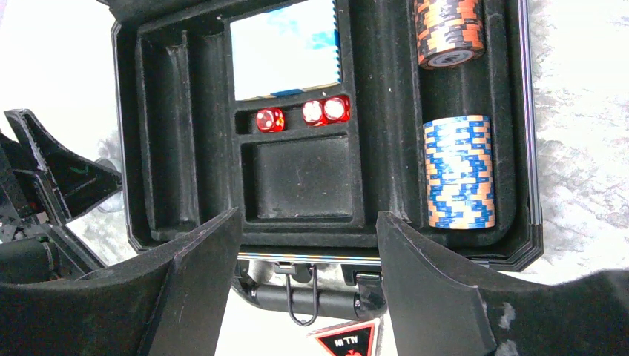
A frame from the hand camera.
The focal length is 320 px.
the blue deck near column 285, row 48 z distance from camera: 24.5 cm
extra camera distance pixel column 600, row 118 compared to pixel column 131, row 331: 13.7 cm
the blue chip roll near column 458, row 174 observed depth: 18.9 cm
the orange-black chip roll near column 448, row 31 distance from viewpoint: 18.8 cm
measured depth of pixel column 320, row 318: 28.0 cm
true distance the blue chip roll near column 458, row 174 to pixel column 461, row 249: 4.7 cm
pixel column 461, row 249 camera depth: 19.6 cm
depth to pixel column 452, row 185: 19.1 cm
